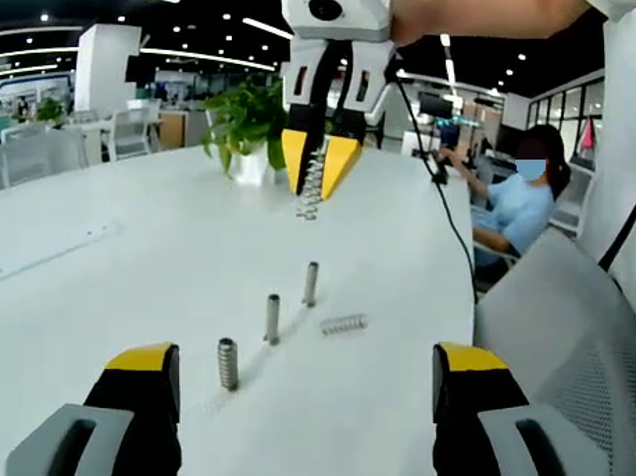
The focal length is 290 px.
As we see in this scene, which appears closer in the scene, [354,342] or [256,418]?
[256,418]

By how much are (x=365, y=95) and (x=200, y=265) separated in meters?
0.321

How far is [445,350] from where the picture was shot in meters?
0.101

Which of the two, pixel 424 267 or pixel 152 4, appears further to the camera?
pixel 152 4

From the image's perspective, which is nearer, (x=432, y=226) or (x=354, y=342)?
(x=354, y=342)

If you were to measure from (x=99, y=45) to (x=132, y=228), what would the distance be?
584.3cm

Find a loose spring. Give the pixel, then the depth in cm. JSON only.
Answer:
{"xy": [343, 326], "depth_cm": 32.7}

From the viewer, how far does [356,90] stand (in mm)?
192

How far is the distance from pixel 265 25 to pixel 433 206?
17.953 feet

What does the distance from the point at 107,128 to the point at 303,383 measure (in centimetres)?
318.2

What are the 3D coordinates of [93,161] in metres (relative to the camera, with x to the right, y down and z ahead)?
(-2.113, -0.699, 2.117)

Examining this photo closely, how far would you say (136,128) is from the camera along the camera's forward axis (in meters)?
2.514

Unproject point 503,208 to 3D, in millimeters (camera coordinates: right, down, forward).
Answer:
(787, -111, 1063)

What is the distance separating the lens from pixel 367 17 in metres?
0.151

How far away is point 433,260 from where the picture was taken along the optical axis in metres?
0.507

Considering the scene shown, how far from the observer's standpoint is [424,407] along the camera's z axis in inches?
9.07

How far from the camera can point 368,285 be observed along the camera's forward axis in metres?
0.412

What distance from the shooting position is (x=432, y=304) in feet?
1.260
